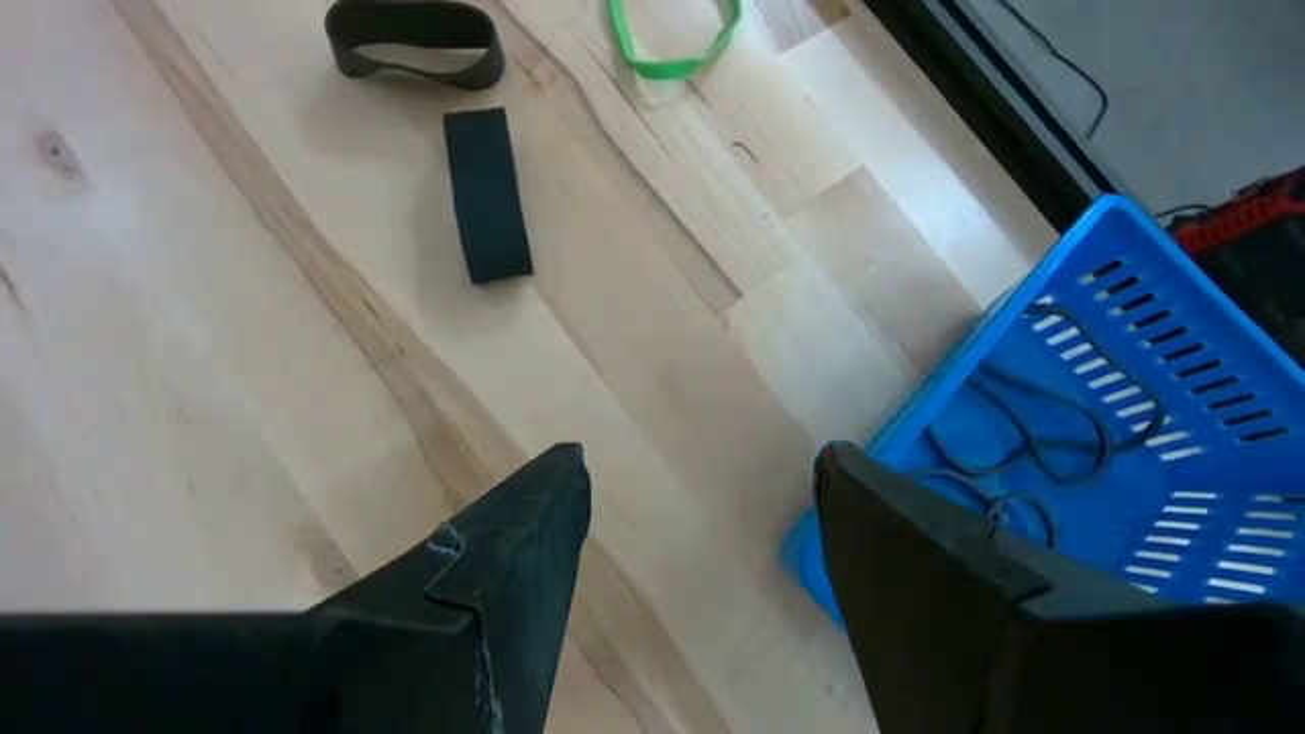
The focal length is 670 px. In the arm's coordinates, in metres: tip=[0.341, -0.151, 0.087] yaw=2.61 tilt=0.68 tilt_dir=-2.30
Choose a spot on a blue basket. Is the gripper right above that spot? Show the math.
Blue basket: at (1104, 408)
Where the gripper would land: (633, 516)
Offset right in the picture ≈ 0.168 m
Offset up in the picture ≈ 0.040 m
Picture right, in the arm's axes = (cos(yaw), sin(yaw)) = (cos(2.61), sin(2.61)) = (-0.862, 0.507)
Picture up, in the arm's axes = (-sin(yaw), cos(yaw)) = (-0.507, -0.862)
Move = offset right × picture right + offset up × picture up = 0.168 × (-0.862, 0.507) + 0.040 × (-0.507, -0.862) = (-0.165, 0.051) m
New position = tip + move = (0.341, -0.151) + (-0.165, 0.051) = (0.176, -0.100) m
Distance to move = √((-0.165)² + 0.051²) = 0.173 m
Lined up (within 0.02 m)? 0.173 ≥ 0.02, so no
